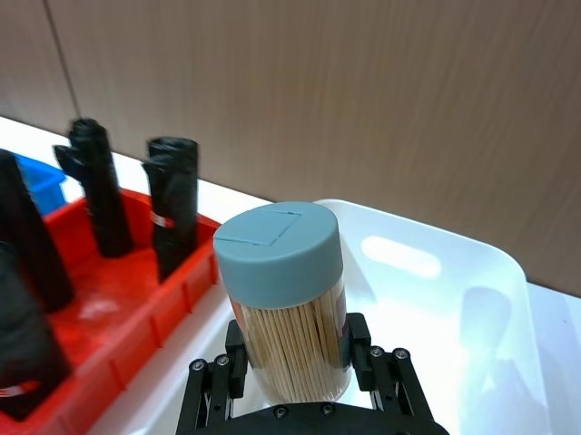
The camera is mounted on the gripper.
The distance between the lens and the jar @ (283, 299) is 11.9 cm.
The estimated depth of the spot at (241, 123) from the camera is 50.3 cm.
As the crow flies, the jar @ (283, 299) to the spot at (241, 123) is 42.2 cm.
